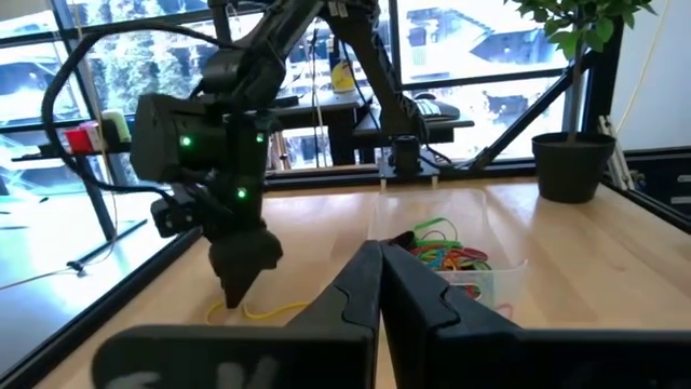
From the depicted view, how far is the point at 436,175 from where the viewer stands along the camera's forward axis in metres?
0.72

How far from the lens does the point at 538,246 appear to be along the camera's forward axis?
1.503ft

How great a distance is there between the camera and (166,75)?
2.92 meters

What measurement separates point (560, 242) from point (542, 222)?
0.07m

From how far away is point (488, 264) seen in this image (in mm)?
431

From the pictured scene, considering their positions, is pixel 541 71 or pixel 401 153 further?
pixel 541 71

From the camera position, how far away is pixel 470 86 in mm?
2791

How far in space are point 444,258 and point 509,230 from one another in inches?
6.88

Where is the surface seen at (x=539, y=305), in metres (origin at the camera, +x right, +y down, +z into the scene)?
(0.194, 0.109, 0.353)

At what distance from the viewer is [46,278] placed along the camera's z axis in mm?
2450

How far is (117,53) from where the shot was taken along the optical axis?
2876 mm

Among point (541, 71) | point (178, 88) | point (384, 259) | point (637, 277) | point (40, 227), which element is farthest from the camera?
point (40, 227)

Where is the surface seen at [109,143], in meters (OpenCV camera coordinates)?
(-1.532, -0.354, 2.221)

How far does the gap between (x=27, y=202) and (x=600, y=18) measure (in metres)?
5.03

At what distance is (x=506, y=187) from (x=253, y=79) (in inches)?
20.63

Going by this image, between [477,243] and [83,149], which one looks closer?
[477,243]

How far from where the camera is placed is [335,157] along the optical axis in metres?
1.12

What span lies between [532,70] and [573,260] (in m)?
2.75

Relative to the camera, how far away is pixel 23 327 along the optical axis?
1941mm

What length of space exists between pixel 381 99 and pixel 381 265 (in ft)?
1.96

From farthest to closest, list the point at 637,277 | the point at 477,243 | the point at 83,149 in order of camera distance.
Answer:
the point at 83,149 → the point at 477,243 → the point at 637,277

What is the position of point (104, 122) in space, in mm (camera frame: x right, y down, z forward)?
(-1568, -486, 2222)
